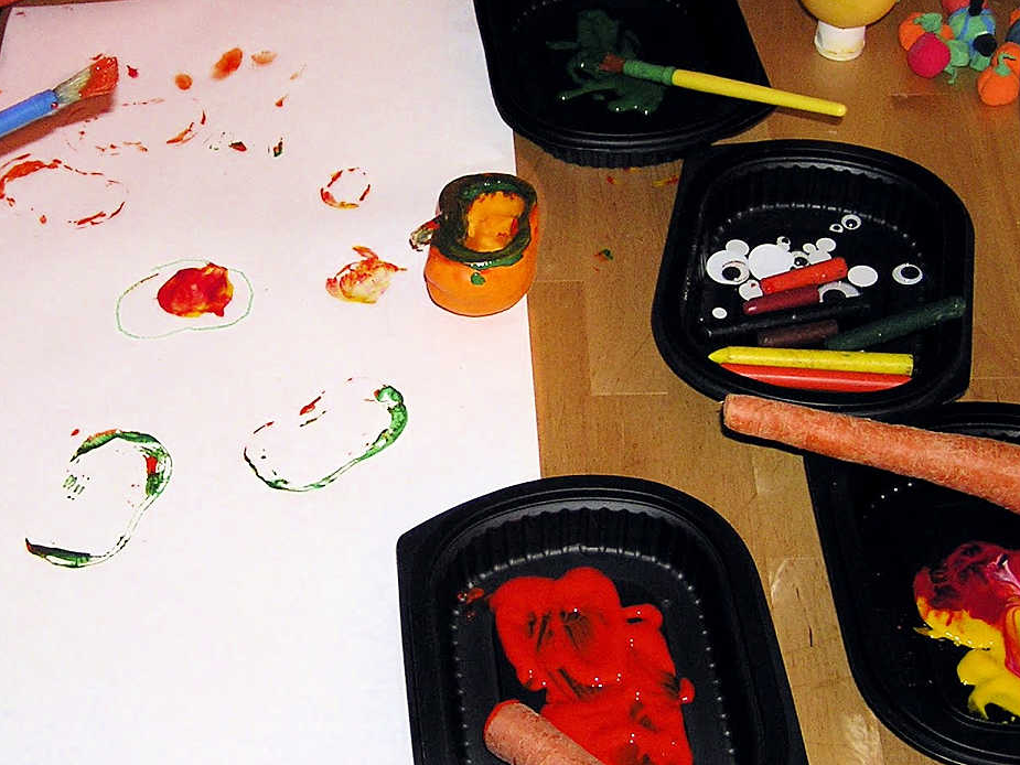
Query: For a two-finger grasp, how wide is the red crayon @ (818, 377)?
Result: 0.01 m
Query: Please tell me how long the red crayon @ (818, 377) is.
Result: 0.08 m
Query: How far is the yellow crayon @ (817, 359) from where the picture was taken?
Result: 0.83 m
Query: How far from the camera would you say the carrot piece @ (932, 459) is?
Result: 0.78 m
